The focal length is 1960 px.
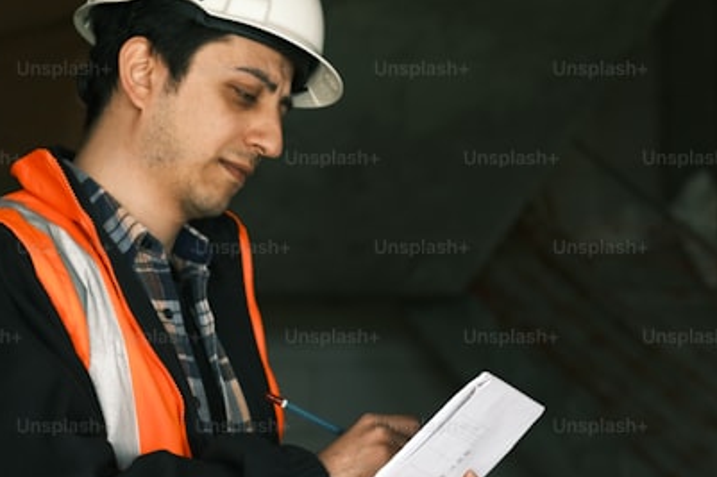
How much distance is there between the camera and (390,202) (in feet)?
22.3

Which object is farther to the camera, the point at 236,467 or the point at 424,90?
the point at 424,90

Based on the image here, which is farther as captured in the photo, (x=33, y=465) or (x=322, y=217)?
(x=322, y=217)

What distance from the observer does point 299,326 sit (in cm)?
803

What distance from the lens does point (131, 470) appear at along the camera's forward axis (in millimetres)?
2195

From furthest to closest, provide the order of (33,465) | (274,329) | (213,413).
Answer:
(274,329), (213,413), (33,465)

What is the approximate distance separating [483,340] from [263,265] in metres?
1.08

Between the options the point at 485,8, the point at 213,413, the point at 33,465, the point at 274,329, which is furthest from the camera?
the point at 274,329

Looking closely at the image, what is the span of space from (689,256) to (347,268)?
80.3 inches

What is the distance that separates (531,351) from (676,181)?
5.73 feet

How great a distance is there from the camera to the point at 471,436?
2.36m

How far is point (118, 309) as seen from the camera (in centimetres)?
246

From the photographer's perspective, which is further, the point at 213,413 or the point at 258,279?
the point at 258,279

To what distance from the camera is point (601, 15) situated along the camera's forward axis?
6.25 meters

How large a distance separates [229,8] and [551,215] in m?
6.10

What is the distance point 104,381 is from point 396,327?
19.3 feet

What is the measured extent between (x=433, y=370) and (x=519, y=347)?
809 mm

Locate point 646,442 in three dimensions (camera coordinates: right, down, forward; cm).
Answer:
(109, 78, 764)

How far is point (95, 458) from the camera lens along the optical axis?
86.4 inches

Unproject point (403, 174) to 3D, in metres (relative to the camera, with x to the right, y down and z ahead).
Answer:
(0.15, -0.22, 6.64)

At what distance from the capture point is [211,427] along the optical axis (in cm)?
258

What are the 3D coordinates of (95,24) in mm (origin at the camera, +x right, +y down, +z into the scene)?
(-380, -312, 2834)

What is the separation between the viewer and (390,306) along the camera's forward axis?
823 centimetres
